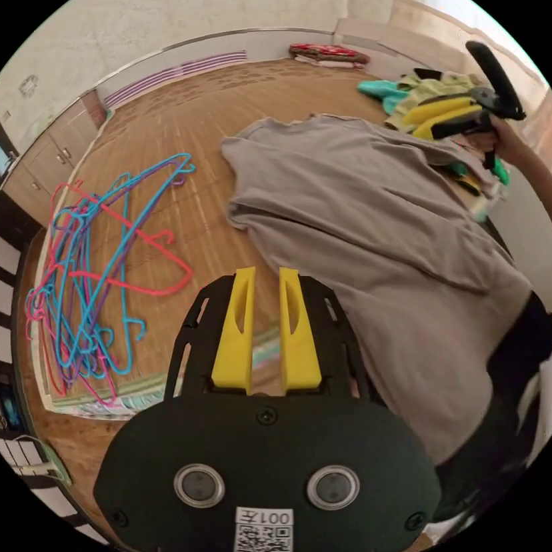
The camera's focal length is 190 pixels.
What is the distance between the camera and point (372, 215)?
=> 245 millimetres
What is the distance between the camera and point (271, 345)?
=> 208 millimetres
What is the distance between the camera and point (197, 216)?
=> 276 millimetres
What is the distance between the camera and point (229, 181)?
=> 302 millimetres
What is the distance between the camera and point (170, 162)?
=> 325 millimetres
What is the distance between the camera and point (403, 329)?
=> 176 millimetres
